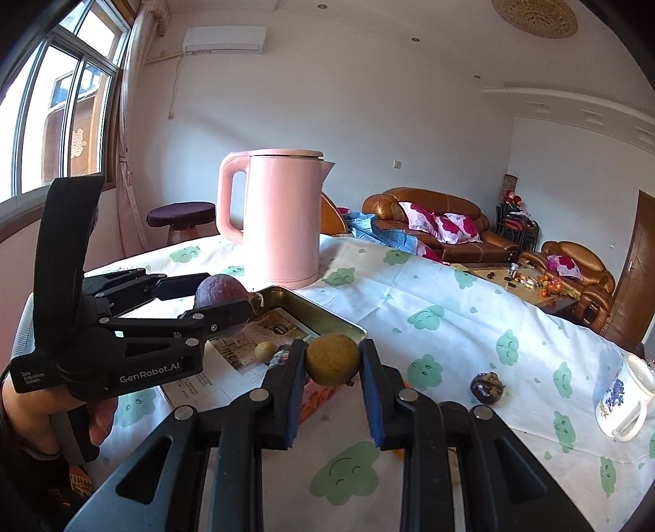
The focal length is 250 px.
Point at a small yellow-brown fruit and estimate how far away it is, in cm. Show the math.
Pixel: (333, 355)
Opposite edges: (305, 359), (360, 359)
Apparent span = 360 - 305 = 55 px
Real span ≈ 2.4 cm
Distance from the camera = focal length · real span / apparent span = 250 · 2.4 / 55 = 10.9 cm
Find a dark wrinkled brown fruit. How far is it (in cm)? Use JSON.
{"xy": [487, 388], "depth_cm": 21.9}
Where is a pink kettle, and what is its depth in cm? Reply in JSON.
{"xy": [278, 237], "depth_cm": 38.7}
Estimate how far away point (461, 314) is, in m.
0.367
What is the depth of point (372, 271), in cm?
45.6
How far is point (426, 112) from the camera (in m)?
2.505
